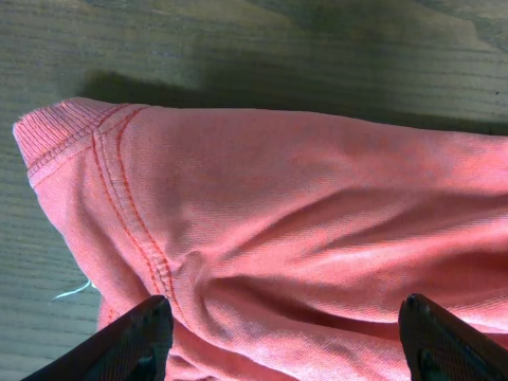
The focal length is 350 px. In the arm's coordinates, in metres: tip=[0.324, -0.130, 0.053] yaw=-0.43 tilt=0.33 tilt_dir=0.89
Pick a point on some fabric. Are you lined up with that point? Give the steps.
Fabric: pixel (280, 217)
Spot straight below the gripper: (274, 257)
Error right in the image ≈ 0.002 m
Error up in the image ≈ 0.017 m
Image right, in the arm's axes = (cos(yaw), sin(yaw)) = (cos(-0.43), sin(-0.43)) = (0.909, -0.417)
Image up, in the arm's axes = (-sin(yaw), cos(yaw)) = (0.417, 0.909)
Move = error right × image right + error up × image up = 0.002 × (0.909, -0.417) + 0.017 × (0.417, 0.909) = (0.009, 0.015) m
Target = tip + move = (0.324, -0.130) + (0.009, 0.015) = (0.333, -0.115) m
Distance to move = √(0.009² + 0.015²) = 0.017 m
Lined up (within 0.02 m)? 0.017 < 0.02, so yes
